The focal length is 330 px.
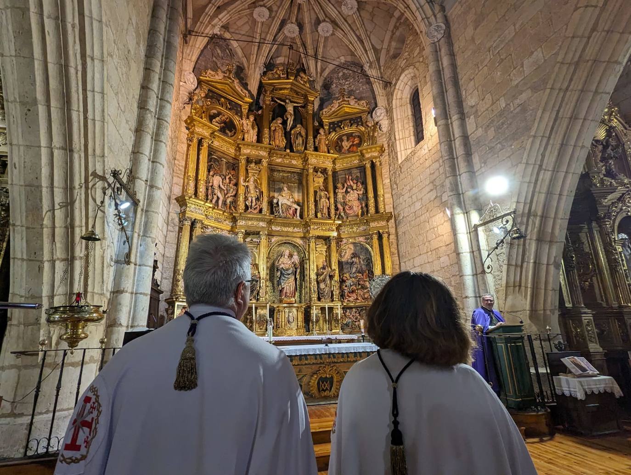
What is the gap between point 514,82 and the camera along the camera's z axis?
5.66 meters

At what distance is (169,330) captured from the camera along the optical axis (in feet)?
3.50

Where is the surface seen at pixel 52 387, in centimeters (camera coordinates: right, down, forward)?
(-257, 146, 327)

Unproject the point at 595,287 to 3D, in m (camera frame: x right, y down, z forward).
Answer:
(5.84, 1.05, 6.96)

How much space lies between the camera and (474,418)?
102cm

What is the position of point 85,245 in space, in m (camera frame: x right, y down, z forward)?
(-2.48, 0.09, 3.60)

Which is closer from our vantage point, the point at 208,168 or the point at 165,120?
the point at 165,120

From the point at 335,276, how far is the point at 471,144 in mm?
4769

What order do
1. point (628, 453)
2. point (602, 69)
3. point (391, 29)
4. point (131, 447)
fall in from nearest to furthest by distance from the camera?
point (131, 447), point (628, 453), point (602, 69), point (391, 29)

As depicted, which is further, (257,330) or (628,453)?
(257,330)

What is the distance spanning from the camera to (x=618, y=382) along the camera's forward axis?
6105 mm

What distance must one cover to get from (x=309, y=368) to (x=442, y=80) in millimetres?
6544

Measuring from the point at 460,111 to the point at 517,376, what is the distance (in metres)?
5.15

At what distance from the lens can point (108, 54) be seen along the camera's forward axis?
3.96 meters

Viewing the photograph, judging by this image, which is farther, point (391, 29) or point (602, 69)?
point (391, 29)

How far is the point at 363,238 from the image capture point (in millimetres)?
9898

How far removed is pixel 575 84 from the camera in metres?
4.91

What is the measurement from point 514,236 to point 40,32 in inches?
248

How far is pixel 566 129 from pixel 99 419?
6.41 m

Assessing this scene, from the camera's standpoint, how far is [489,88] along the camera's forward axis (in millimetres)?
6191

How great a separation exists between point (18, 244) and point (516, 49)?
7.47 meters

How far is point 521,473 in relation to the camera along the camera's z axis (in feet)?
3.45

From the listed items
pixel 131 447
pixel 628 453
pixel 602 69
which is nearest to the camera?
pixel 131 447
